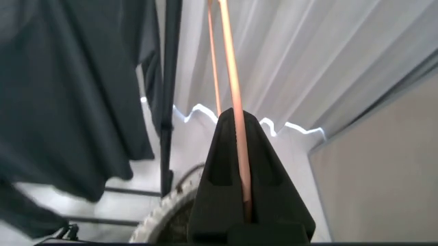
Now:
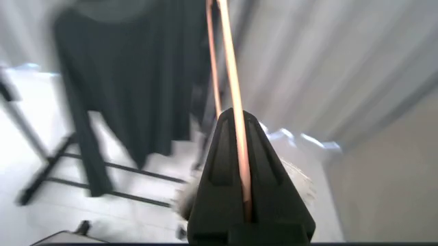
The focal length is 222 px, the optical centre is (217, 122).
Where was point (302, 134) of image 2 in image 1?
[286, 123]
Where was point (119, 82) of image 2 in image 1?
[9, 130]
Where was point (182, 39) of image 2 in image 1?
[100, 55]
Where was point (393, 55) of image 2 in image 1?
[384, 33]
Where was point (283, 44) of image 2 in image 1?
[257, 27]
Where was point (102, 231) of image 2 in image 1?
out of view
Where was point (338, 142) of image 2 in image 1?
[324, 127]
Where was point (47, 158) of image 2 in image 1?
out of view
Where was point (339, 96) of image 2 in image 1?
[324, 81]
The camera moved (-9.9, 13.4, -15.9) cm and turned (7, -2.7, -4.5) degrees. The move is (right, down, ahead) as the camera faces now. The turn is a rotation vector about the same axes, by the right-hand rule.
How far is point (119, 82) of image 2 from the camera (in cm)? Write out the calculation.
Same point in image 1: (9, 130)
Lens distortion: too large to triangulate
Estimated depth ≈ 55.1 cm
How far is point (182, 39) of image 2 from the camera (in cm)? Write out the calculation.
Same point in image 1: (100, 55)
Lens distortion: small
Corrected for the turn = (100, 55) rotated by (-7, 2.7, 4.5) degrees = (121, 77)
Shift in x = 121 − 182 = -61 px
Pixels from centre = 121 − 217 = -96 px
Depth = (focal length × move right − pixels from centre × move ahead) ÷ shift = (222 × (-9.9) − (-96) × (-15.9)) ÷ (-61) = (-2197.8 − 1526.4) ÷ (-61) = -3724.2 ÷ (-61) = 61.1 cm
